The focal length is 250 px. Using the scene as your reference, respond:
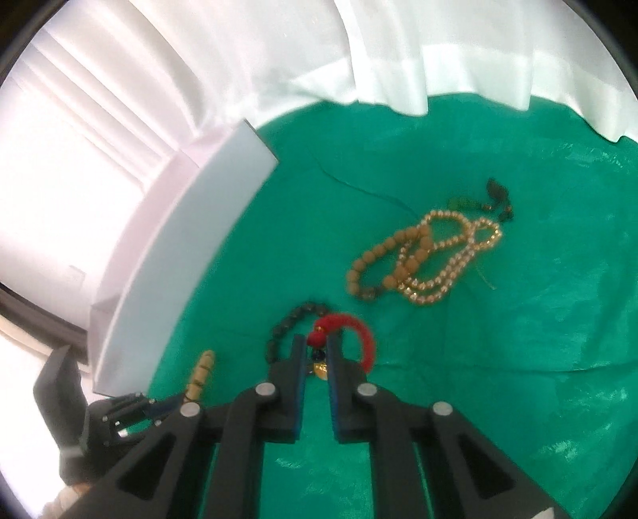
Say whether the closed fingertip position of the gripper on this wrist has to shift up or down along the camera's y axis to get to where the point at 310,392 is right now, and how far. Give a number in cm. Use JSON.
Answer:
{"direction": "down", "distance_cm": 6.5}

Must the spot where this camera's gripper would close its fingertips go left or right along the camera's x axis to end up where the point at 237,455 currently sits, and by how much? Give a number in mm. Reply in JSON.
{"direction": "left", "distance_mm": 20}

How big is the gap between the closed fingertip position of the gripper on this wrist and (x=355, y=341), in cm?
7.9

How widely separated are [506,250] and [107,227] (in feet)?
4.18

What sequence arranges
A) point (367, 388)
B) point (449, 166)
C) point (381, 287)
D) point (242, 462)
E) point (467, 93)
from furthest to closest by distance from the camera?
point (467, 93) > point (449, 166) > point (381, 287) > point (367, 388) > point (242, 462)

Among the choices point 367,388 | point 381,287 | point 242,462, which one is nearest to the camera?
point 242,462

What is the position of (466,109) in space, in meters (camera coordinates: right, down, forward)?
(0.219, -0.237, 0.240)

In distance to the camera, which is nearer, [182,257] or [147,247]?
[147,247]

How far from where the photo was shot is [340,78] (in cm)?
33.3

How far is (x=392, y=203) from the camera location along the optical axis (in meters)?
0.24

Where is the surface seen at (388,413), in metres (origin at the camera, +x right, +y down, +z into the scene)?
(0.022, 0.040, 0.061)

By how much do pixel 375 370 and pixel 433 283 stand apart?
0.276 feet

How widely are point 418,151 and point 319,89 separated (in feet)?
0.83

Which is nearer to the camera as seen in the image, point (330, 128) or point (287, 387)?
point (287, 387)

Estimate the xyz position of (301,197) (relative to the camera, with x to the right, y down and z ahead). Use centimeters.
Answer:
(-1.7, -10.3, 31.3)

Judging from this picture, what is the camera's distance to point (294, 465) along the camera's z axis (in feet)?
0.55

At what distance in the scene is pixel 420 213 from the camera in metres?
0.22

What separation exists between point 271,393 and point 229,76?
0.58 metres

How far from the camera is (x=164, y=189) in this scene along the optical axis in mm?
502

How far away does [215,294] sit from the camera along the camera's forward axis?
31.6 cm

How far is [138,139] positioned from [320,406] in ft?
3.19

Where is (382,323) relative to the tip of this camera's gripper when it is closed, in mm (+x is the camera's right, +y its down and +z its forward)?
(55, 3, 65)

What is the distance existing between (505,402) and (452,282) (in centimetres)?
10.6

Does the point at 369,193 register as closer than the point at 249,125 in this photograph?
Yes

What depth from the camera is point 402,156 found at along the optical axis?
26.0cm

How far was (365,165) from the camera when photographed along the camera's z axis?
28.2 cm

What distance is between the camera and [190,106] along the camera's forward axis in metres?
0.45
